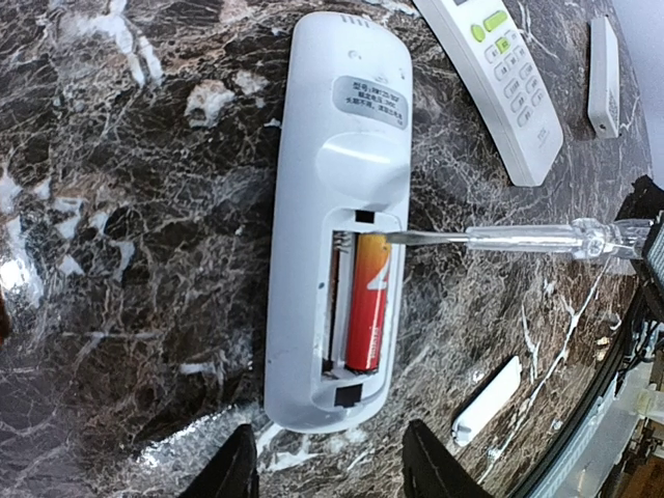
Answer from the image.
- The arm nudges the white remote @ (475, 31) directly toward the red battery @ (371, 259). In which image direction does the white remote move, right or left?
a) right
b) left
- b) left
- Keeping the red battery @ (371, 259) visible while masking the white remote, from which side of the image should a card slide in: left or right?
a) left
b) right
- b) right
